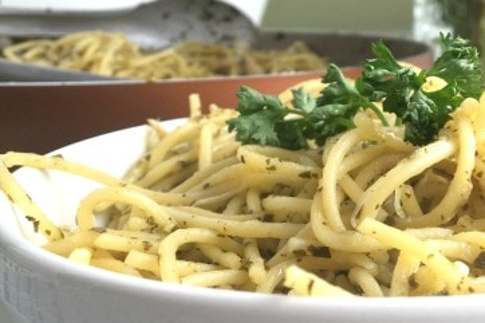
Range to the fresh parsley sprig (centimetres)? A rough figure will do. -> 29
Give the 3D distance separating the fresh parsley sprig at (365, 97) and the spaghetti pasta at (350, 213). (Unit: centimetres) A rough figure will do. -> 3
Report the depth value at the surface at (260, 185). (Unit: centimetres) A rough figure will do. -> 29
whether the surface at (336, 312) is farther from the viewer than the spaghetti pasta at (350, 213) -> no
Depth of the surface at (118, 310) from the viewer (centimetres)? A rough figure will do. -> 23
